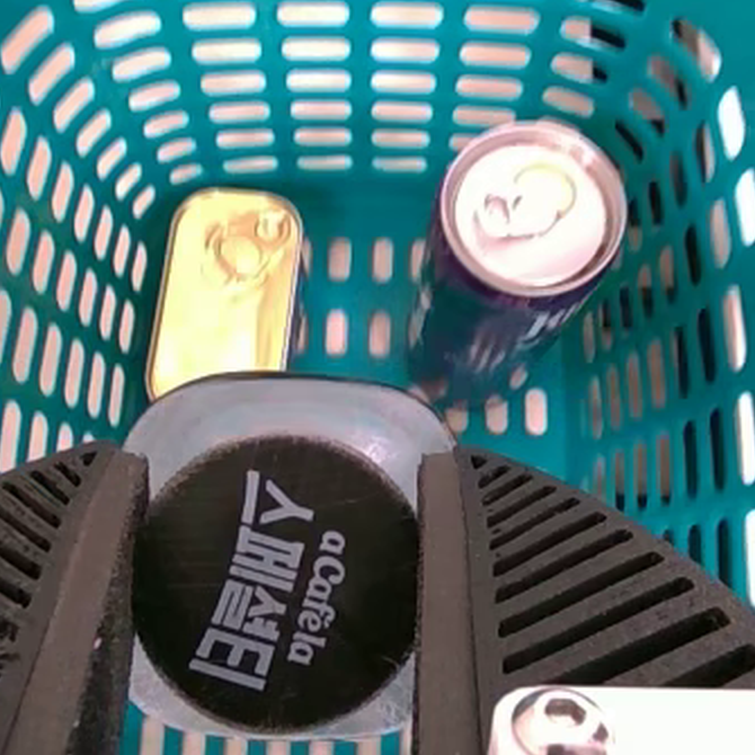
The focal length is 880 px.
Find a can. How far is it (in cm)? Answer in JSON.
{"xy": [528, 224], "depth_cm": 26.2}
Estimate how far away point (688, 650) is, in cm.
8.2
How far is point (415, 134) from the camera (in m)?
0.385
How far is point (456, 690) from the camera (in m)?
0.080
